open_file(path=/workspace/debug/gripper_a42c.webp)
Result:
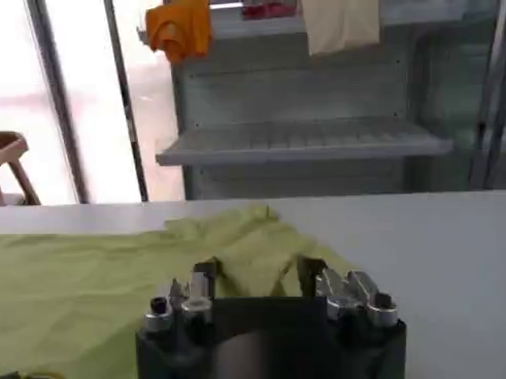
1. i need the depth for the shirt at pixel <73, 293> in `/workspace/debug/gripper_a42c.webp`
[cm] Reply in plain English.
33.1 cm, roughly.
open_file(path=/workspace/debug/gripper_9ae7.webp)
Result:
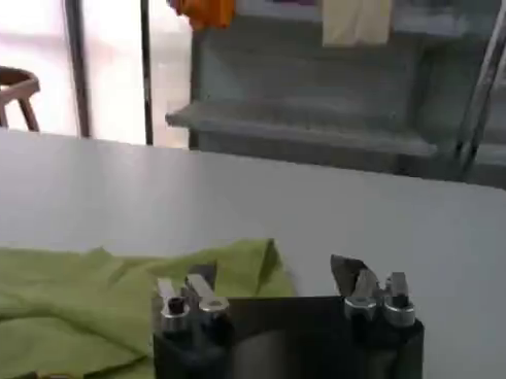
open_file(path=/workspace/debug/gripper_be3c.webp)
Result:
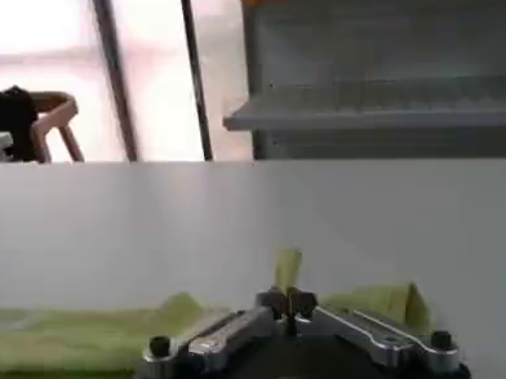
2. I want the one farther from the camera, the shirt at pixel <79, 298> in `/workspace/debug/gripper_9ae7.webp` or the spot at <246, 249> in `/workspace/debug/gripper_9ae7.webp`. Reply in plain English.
The spot at <246, 249> in `/workspace/debug/gripper_9ae7.webp` is more distant.
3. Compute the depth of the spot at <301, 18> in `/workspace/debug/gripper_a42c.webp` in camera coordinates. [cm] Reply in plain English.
Approximately 93.4 cm.
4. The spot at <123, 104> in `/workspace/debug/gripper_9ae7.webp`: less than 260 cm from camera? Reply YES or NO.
YES
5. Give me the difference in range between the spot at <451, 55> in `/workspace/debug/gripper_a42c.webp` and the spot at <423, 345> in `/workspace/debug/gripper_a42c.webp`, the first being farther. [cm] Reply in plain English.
Roughly 88.6 cm farther from the camera.
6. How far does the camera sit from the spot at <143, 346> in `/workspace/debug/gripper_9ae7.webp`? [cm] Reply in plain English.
Roughly 21.9 cm from the viewpoint.
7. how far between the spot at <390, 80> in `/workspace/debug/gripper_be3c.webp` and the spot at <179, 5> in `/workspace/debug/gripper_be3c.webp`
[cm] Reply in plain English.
The distance is about 88.8 cm.
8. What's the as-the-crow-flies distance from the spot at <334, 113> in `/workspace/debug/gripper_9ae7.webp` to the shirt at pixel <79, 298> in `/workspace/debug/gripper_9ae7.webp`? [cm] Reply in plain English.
127.7 cm
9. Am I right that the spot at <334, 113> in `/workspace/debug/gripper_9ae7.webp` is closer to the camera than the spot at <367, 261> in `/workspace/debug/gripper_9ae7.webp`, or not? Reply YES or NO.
NO
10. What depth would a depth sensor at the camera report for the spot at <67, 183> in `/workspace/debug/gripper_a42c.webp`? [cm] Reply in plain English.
It's about 187.5 cm away.
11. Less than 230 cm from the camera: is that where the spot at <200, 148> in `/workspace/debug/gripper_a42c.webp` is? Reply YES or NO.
YES
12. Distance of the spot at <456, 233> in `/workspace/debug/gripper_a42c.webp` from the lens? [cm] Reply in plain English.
The spot at <456, 233> in `/workspace/debug/gripper_a42c.webp` sits about 38.8 cm away.
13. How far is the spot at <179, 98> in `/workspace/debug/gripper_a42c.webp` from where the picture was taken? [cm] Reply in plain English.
It's 138.9 cm away.
